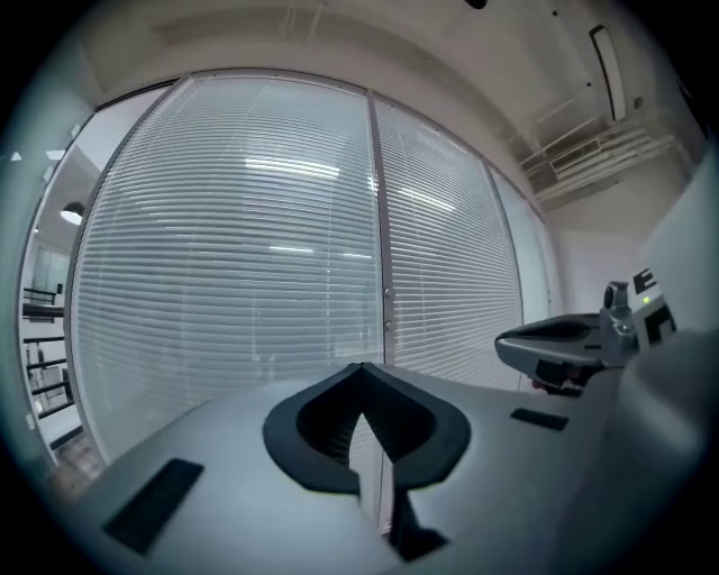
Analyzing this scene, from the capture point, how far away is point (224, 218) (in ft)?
1.058

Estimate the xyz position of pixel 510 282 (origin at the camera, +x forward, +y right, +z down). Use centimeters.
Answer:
(80.2, 87.7, -2.1)

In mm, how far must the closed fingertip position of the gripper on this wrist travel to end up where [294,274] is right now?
334

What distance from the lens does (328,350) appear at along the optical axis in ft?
1.294

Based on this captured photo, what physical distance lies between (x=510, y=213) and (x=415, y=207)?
0.975m

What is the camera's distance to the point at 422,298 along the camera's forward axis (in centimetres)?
53.0

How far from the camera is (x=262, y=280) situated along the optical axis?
351mm

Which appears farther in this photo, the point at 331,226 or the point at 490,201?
the point at 490,201

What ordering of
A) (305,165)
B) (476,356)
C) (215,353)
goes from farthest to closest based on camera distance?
(476,356) → (305,165) → (215,353)

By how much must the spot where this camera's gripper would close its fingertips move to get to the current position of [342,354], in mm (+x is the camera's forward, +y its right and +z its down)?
(297, -54, 119)

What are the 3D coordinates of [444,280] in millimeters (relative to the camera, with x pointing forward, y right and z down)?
(579, 304, -21)

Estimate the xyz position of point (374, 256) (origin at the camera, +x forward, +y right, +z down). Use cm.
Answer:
(48.0, 4.0, -8.5)

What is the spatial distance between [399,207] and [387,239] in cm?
14.2

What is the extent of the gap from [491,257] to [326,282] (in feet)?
2.725

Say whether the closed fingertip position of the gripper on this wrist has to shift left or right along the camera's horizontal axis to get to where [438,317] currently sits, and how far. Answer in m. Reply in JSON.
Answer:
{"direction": "right", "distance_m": 0.261}

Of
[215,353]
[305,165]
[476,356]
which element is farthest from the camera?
[476,356]

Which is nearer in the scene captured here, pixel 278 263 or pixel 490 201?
pixel 278 263

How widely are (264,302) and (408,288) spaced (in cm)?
39.9

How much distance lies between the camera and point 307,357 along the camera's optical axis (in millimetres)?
369

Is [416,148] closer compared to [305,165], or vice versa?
[305,165]

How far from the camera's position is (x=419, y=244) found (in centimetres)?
55.2

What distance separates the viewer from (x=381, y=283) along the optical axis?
0.479 m

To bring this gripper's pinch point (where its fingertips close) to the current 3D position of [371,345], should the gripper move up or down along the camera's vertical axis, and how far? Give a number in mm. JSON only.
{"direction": "down", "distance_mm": 108}

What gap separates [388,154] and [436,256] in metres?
0.440

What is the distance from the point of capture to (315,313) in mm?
397

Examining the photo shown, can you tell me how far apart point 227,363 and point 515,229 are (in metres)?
1.618

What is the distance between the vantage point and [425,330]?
52.0 centimetres
